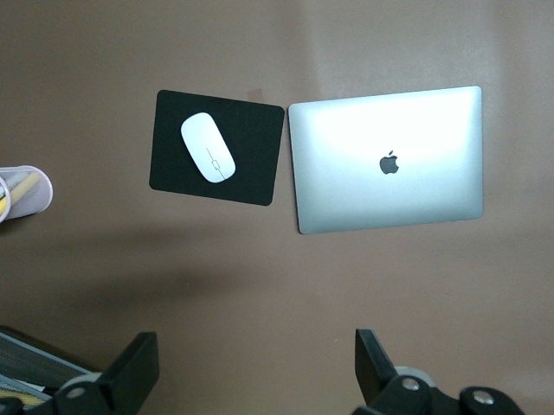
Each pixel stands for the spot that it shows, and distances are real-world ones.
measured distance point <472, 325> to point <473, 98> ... 38.3 centimetres
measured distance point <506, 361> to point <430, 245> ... 25.8 centimetres
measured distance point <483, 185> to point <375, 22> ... 31.1 centimetres
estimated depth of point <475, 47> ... 51.1 centimetres
